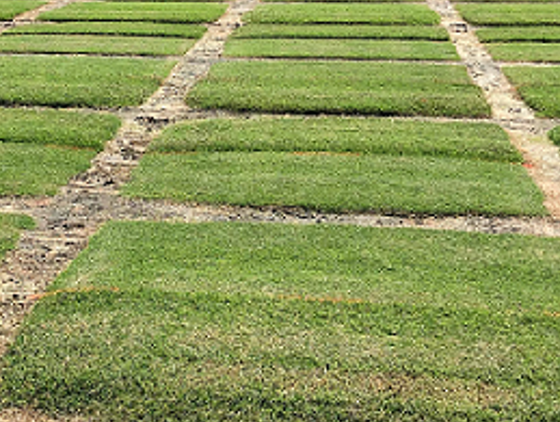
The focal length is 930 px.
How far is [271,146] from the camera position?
34.8 feet

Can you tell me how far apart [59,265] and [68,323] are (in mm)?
1194

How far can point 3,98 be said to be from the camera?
40.6 feet

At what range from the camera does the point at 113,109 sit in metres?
12.1

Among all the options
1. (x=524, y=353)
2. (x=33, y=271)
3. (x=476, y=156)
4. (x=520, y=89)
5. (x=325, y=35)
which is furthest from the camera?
(x=325, y=35)

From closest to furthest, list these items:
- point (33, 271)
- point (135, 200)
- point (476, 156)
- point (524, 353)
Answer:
point (524, 353) < point (33, 271) < point (135, 200) < point (476, 156)

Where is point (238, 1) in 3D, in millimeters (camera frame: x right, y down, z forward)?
(-1002, -5070, 22384)

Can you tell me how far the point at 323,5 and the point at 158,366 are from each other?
673 inches

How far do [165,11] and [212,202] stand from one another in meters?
12.4

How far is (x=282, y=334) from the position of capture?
241 inches

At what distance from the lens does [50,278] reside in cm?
697

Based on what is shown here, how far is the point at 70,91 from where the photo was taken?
12.7 meters

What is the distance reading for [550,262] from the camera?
750 centimetres

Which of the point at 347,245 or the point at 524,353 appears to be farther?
the point at 347,245

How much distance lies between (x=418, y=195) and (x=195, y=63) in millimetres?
7074

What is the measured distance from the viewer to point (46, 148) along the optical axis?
33.6ft

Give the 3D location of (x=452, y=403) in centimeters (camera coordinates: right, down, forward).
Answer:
(94, 107, 542)

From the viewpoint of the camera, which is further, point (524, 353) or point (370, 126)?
point (370, 126)

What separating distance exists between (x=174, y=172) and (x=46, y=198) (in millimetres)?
1447

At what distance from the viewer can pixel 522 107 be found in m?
12.8

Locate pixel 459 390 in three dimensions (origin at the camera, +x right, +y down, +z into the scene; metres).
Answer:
(1.00, 1.02, 5.55)

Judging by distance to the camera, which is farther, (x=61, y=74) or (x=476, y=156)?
(x=61, y=74)

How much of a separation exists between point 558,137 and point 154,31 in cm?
919
